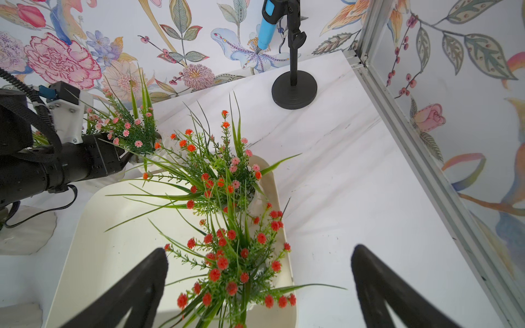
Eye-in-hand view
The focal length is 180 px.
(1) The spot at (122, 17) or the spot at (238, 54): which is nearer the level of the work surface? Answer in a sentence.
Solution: It's the spot at (238, 54).
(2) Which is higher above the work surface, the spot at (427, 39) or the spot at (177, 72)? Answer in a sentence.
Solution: The spot at (427, 39) is higher.
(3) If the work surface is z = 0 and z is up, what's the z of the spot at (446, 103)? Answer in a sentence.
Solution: Its height is 4.3 centimetres.
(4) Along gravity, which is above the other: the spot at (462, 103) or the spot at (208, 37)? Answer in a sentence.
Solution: The spot at (208, 37) is higher.
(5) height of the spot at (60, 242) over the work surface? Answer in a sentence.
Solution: Its height is 0.0 centimetres.
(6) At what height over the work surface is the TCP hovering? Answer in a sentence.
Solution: The tips are 24.7 centimetres up.
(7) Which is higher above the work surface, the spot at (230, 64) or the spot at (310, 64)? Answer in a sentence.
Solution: The spot at (230, 64) is higher.
